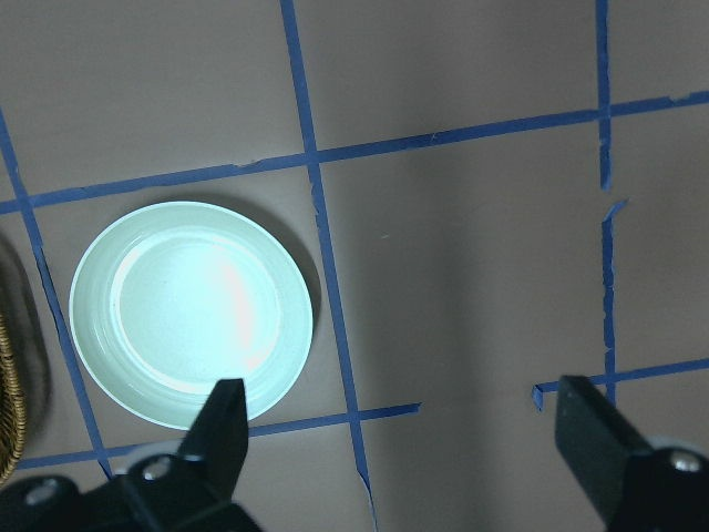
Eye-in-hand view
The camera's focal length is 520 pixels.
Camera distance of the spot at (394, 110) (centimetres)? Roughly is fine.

41

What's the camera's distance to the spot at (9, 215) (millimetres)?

417

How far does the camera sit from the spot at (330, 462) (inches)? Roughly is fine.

19

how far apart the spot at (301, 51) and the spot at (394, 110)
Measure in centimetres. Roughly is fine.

8

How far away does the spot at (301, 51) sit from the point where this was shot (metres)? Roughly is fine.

0.39

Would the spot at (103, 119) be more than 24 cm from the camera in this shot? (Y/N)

Y

